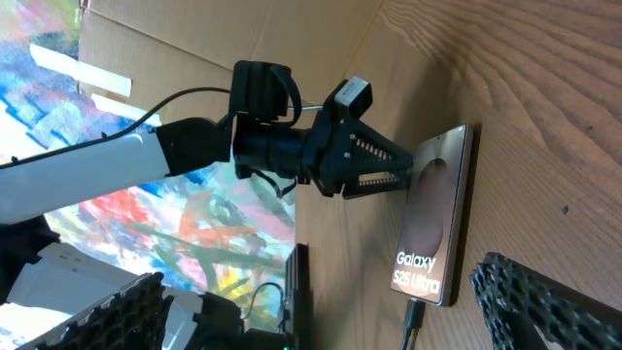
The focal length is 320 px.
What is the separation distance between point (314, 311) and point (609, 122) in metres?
0.419

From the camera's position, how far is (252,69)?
1.154ft

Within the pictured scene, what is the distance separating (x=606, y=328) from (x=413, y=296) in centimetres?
23.8

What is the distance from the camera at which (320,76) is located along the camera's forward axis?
769 millimetres

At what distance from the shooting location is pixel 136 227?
1112 mm

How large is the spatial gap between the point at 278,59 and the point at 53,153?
0.533m

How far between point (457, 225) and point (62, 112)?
104.2 cm

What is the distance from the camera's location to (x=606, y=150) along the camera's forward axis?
180mm

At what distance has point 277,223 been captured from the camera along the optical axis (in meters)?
1.094

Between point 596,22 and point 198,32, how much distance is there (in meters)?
0.702

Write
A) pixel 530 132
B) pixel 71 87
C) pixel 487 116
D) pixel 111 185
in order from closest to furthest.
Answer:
pixel 530 132 < pixel 487 116 < pixel 111 185 < pixel 71 87

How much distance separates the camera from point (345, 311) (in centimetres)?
39.6

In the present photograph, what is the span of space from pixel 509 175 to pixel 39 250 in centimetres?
45.0

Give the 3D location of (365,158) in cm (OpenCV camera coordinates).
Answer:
(5.8, -1.5, 31.9)

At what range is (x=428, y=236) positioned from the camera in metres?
0.286

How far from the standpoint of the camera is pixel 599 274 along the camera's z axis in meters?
0.165

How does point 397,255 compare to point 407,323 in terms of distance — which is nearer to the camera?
point 407,323

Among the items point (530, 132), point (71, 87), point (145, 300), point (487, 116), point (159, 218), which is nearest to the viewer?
point (145, 300)

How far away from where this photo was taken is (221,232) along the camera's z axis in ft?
3.685

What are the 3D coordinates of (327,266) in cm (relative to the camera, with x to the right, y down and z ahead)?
(3.0, 14.7, 49.6)

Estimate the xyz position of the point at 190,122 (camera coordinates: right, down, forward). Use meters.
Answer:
(-0.125, -0.054, 0.337)

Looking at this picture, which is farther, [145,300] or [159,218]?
[159,218]
